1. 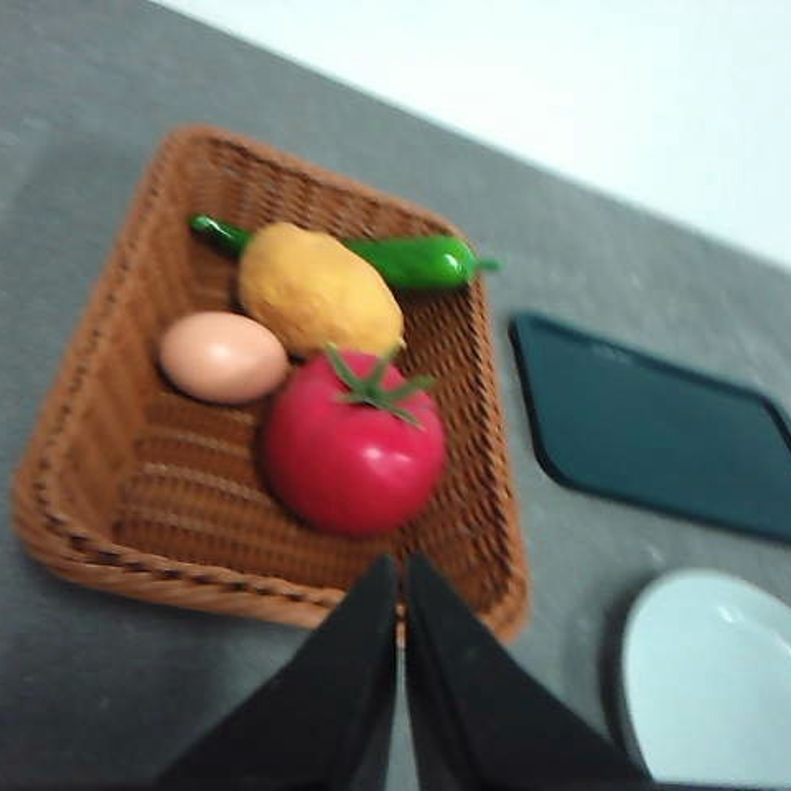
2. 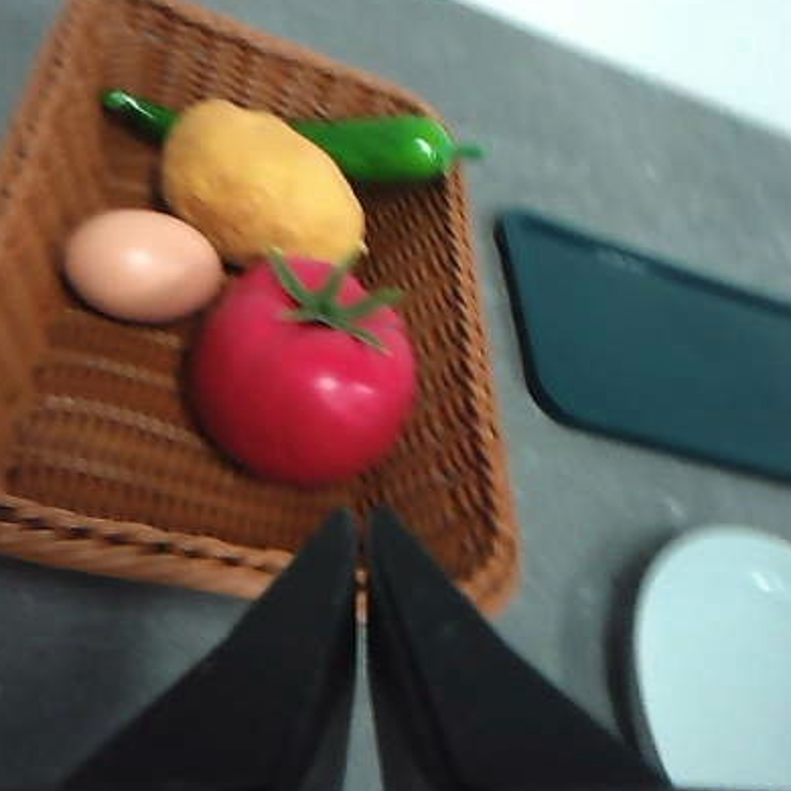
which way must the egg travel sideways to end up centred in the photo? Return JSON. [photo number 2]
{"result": "right"}
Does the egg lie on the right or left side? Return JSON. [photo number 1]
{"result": "left"}
